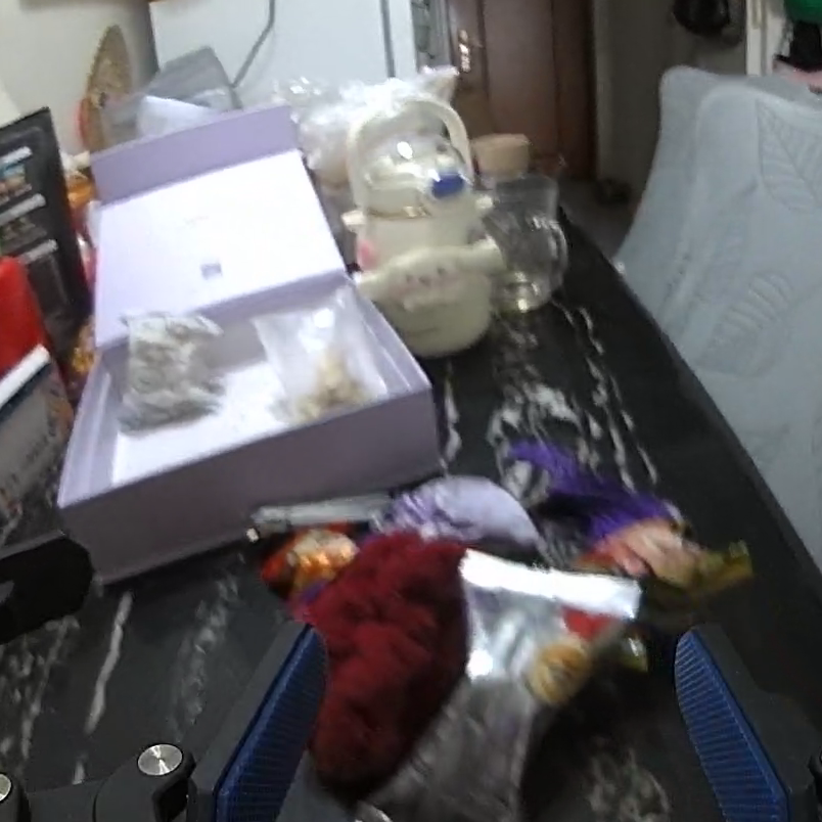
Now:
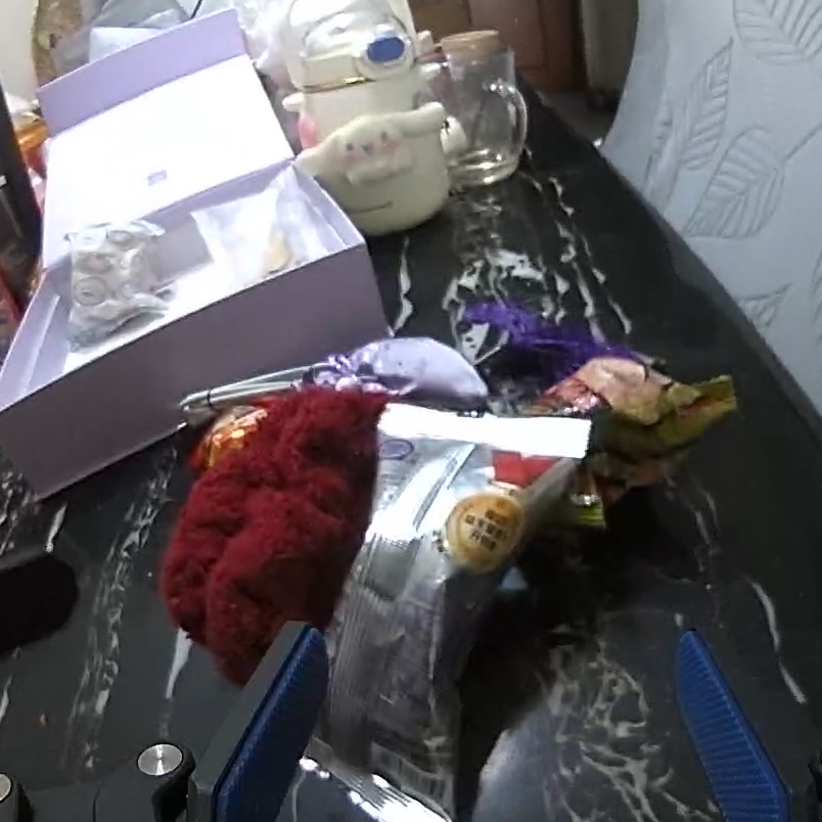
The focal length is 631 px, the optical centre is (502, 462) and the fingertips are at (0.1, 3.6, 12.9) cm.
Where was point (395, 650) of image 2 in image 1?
[484, 761]
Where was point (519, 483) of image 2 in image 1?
[586, 636]
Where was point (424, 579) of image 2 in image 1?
[513, 710]
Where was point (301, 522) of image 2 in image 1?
[402, 655]
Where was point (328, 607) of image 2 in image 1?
[421, 723]
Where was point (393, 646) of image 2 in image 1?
[483, 758]
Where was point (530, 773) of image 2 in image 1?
out of view
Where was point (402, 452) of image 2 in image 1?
[489, 604]
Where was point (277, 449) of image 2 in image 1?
[375, 587]
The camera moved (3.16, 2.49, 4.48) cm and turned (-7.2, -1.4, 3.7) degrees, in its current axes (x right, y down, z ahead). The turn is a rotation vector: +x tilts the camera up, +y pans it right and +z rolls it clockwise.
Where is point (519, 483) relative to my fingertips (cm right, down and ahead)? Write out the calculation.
Same point in image 1: (586, 636)
Lens distortion: small
Without the rotation = (586, 636) rotated by (7.2, 1.4, -3.7) degrees = (608, 548)
Shift in x = 608 - 519 = 89 px
Pixels from centre = 608 - 502 = 106 px
Depth = (focal length * move right - pixels from centre * move ahead) / shift = (631 * 3.16 - 106 * 4.48) / 89 = (1993.96 - 474.88) / 89 = 1519.08 / 89 = 17.1 cm
Right of the camera = (x - centre x) * depth / focal length = (519 - 502) * 17.1 / 631 = 0.5 cm
Down from the camera = (y - centre y) * depth / focal length = (483 - 462) * 17.1 / 631 = 0.6 cm
From the fingertips = (right, down, depth) - fingertips = (0.5, 0.6, 17.1) - (0.1, 3.6, 12.9) = (0.4, -3.0, 4.2) cm
Between the fingers? no
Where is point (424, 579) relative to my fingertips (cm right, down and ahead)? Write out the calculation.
Same point in image 1: (513, 710)
Lens distortion: small
Without the rotation = (513, 710) rotated by (7.2, 1.4, -3.7) degrees = (541, 621)
Shift in x = 541 - 424 = 117 px
Pixels from centre = 541 - 502 = 39 px
Depth = (focal length * move right - pixels from centre * move ahead) / shift = (631 * 3.16 - 39 * 4.48) / 117 = (1993.96 - 174.72) / 117 = 1819.24 / 117 = 15.5 cm
Right of the camera = (x - centre x) * depth / focal length = (424 - 502) * 15.5 / 631 = -1.9 cm
Down from the camera = (y - centre y) * depth / focal length = (579 - 462) * 15.5 / 631 = 2.9 cm
From the fingertips = (right, down, depth) - fingertips = (-1.9, 2.9, 15.5) - (0.1, 3.6, 12.9) = (-2.0, -0.7, 2.6) cm
Between the fingers? no
